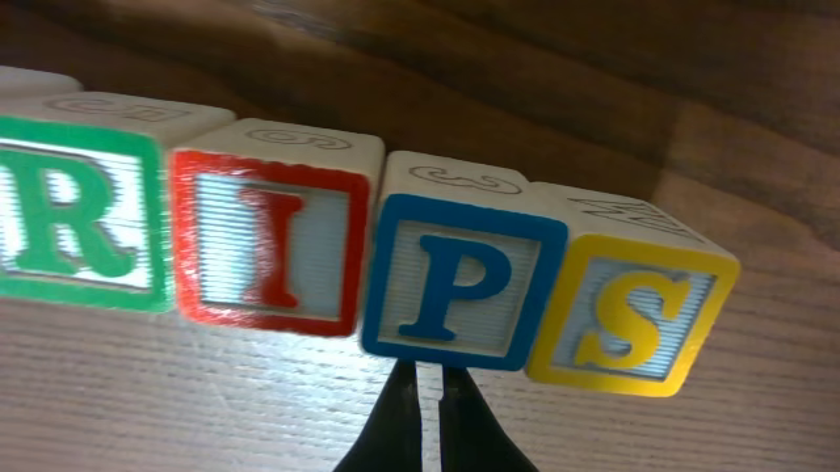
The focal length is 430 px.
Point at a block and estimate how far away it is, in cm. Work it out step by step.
Location: (470, 247)
Edge pixels: (375, 250), (555, 277)
Apparent span = √((555 - 375)² + (277 - 250)²) = 182 px
True span ≈ 2.9 cm
Distance from the camera = focal length · true span / apparent span = 430 · 2.9 / 182 = 6.9 cm
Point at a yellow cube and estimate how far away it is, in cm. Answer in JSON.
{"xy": [649, 275], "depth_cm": 6.9}
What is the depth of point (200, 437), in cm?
12.0
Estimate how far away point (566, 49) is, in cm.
8.4
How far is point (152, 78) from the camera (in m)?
0.084
